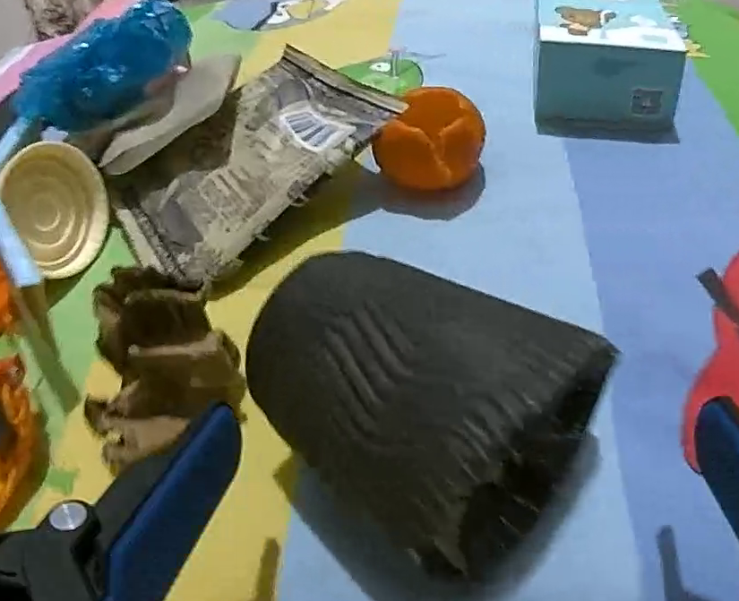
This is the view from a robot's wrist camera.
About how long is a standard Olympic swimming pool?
50 meters
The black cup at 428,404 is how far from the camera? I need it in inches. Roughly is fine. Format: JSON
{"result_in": 4}
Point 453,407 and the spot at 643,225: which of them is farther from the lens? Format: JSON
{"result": "spot at 643,225"}
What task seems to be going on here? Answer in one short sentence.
A gripper seems to be about to pick up an item from among scattered trash-like objects.
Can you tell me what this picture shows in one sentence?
Two dark blue gripper fingers reach over a colorful surface scattered with a dark ridged cup-like object, a crumpled brown piece, a worn packet, an orange peel-like ball, a blue plastic item and a teal box.
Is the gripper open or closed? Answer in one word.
Open
